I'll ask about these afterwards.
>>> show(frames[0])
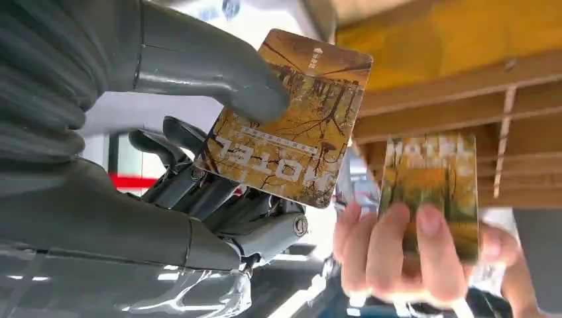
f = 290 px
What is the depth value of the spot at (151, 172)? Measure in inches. About 124.8 inches
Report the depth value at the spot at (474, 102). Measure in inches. About 7.5 inches
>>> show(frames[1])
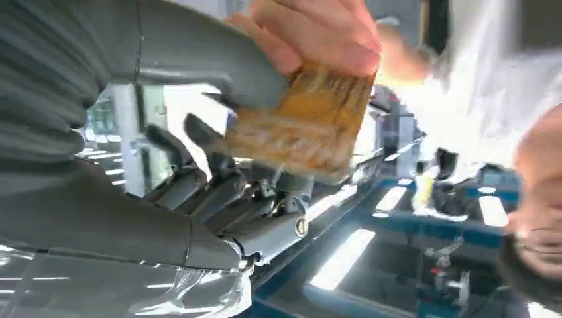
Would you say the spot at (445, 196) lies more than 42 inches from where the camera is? Yes
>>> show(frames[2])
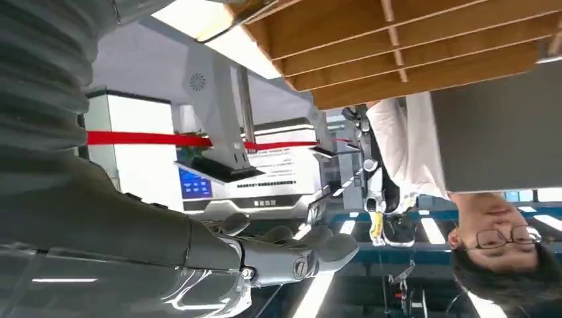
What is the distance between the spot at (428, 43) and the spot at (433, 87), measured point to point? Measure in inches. About 1.6 inches
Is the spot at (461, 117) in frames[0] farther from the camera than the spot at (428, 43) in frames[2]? No
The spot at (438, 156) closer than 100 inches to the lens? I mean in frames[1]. Yes
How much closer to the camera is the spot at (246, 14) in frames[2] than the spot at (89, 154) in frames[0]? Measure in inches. 121.4 inches
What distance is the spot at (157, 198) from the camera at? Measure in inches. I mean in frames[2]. About 134.6 inches
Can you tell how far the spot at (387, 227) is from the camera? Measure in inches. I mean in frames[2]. About 82.0 inches
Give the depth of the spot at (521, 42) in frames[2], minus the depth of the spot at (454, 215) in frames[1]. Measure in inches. -63.5 inches
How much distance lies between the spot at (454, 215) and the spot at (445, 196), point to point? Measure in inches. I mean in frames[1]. About 5.9 inches
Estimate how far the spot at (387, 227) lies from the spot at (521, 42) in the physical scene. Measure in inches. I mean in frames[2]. About 80.6 inches
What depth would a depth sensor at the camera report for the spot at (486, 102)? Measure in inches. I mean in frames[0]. About 7.3 inches
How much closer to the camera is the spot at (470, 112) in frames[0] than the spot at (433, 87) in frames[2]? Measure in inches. 2.5 inches
